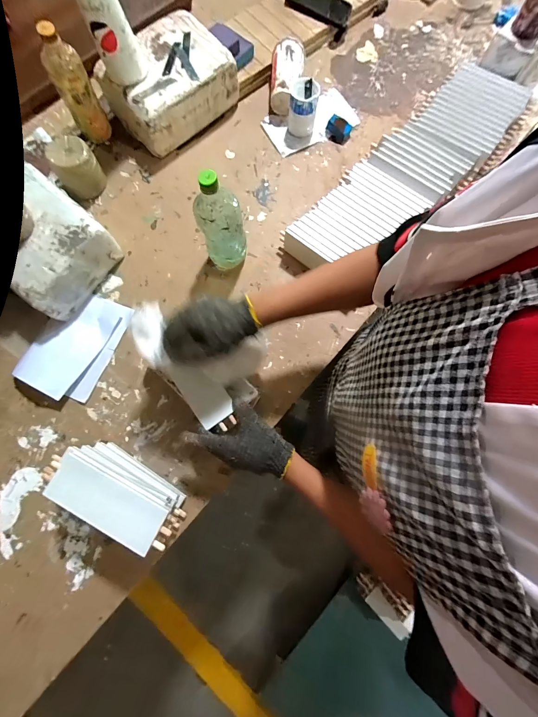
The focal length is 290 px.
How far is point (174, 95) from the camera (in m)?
0.629
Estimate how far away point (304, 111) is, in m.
0.657
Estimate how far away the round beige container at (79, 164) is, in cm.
64.7
